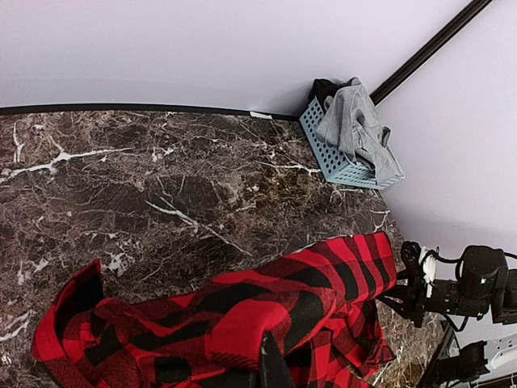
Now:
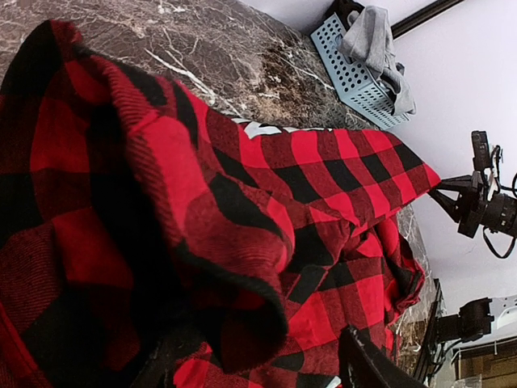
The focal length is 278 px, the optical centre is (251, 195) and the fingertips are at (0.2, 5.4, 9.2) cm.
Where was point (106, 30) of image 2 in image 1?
[117, 191]
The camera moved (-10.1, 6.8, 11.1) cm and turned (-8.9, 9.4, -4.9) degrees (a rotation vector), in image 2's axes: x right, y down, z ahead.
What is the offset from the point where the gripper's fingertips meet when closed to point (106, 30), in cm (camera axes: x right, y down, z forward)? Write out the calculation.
In image 1: (117, 191)
Lens distortion: too large to triangulate
Depth ≈ 18.3 cm
Right of the camera ≈ -12.3 cm
Down from the camera ≈ -13.9 cm
Offset = (right, down, depth) - fingertips = (-12.3, -13.9, 18.3) - (0.2, 5.4, 9.2) = (-12.5, -19.3, 9.1) cm
Is that point where the fingertips would close? no
